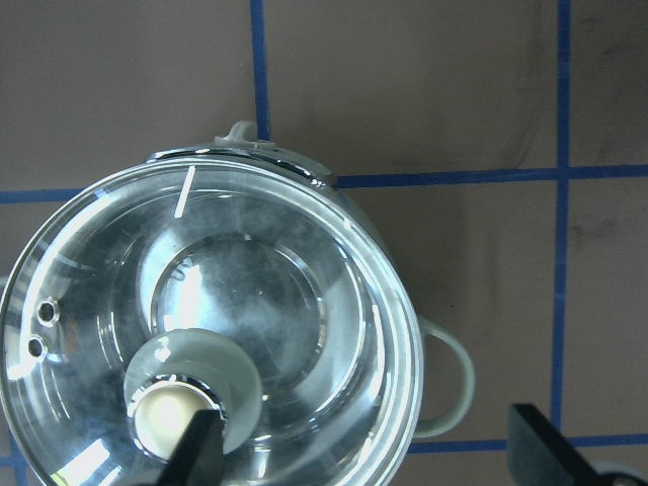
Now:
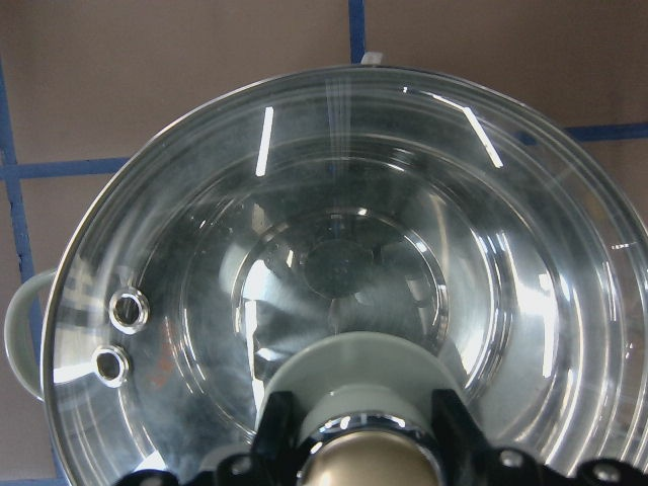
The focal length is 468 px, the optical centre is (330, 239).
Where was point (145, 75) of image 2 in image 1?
[90, 123]
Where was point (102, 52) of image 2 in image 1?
[57, 104]
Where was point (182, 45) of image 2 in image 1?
[121, 100]
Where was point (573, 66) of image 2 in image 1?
[438, 123]
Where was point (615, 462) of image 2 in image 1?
on the gripper
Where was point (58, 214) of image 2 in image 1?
[17, 233]
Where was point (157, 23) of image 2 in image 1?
[101, 82]
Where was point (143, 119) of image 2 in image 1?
[88, 158]
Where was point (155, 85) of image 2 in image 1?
[98, 131]
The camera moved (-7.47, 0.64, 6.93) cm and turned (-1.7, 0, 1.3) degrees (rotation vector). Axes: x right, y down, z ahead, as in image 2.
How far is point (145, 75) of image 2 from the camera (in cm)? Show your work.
Match in image 1: (90, 123)
Lens distortion: small
Without the rotation = (90, 123) rotated by (1.7, 0, -1.3) degrees = (85, 114)
Parallax in x = 85 - 145 = -60 px
Pixels from centre = 85 - 330 = -245 px
Depth = (focal length * move right - pixels from centre * move ahead) / parallax = (468 * (-7.47) - (-245) * 6.93) / (-60) = (-3495.96 - (-1697.85)) / (-60) = -1798.11 / (-60) = 30.0 cm
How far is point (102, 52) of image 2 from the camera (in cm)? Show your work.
Match in image 1: (57, 104)
Lens distortion: small
Without the rotation = (57, 104) rotated by (1.7, 0, -1.3) degrees = (51, 95)
Parallax in x = 51 - 102 = -51 px
Pixels from centre = 51 - 330 = -279 px
Depth = (focal length * move right - pixels from centre * move ahead) / parallax = (468 * (-7.47) - (-279) * 6.93) / (-51) = (-3495.96 - (-1933.47)) / (-51) = -1562.49 / (-51) = 30.6 cm
